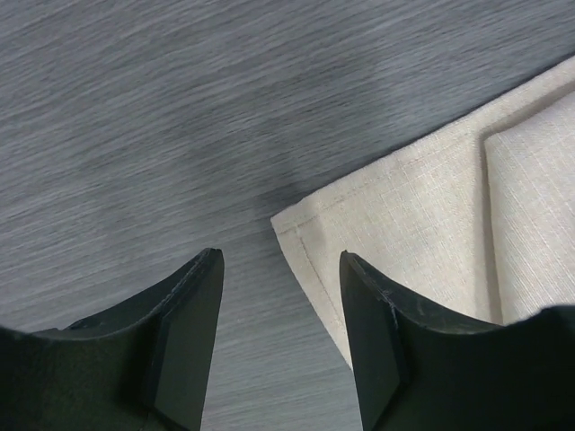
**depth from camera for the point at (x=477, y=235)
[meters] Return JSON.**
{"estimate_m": 0.175}

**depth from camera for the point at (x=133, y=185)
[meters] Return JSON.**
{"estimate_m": 0.191}

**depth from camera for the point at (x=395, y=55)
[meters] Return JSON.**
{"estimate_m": 0.164}

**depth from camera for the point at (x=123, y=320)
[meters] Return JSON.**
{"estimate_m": 0.076}

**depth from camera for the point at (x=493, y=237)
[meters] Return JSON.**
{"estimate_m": 0.172}

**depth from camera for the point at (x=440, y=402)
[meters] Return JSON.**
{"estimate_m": 0.060}

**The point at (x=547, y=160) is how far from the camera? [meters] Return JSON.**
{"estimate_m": 0.160}

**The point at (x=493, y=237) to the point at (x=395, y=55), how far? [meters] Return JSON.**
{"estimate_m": 0.100}

